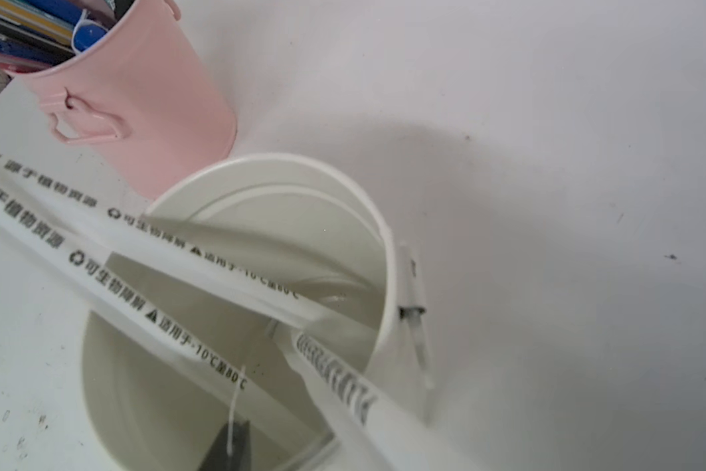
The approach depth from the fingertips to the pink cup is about 17.9 cm.
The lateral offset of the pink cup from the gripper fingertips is 9.6 cm left.
